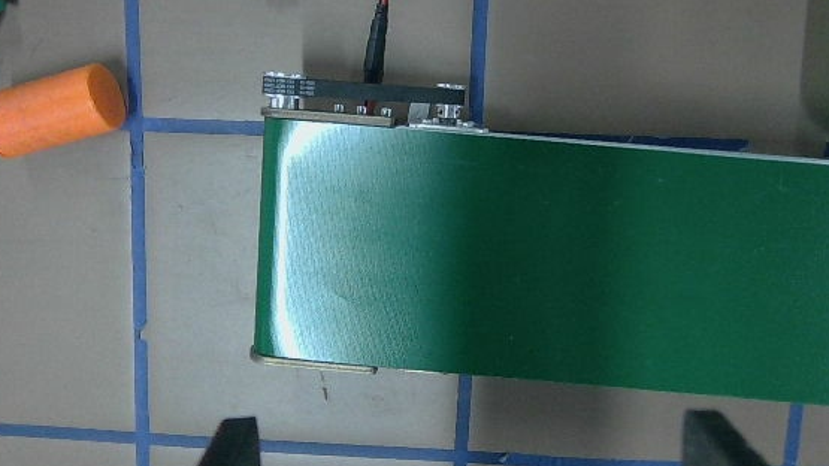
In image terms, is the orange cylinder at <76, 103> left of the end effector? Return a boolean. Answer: true
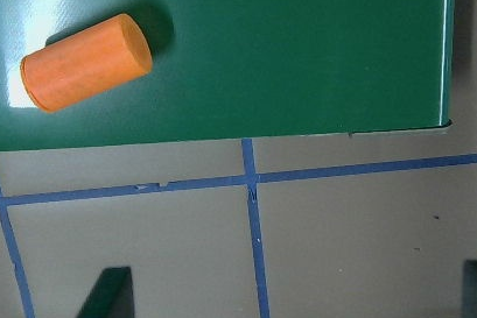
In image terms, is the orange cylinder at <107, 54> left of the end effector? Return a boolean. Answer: true
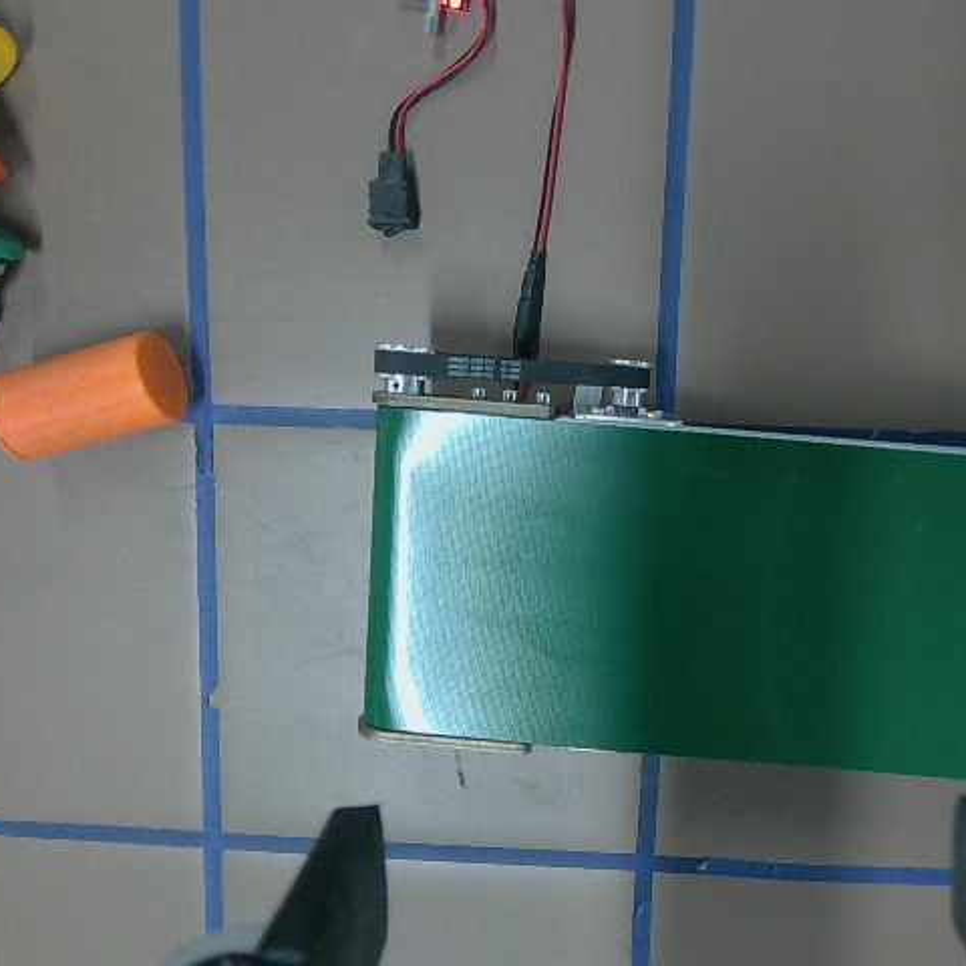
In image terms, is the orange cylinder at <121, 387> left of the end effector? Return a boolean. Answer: true
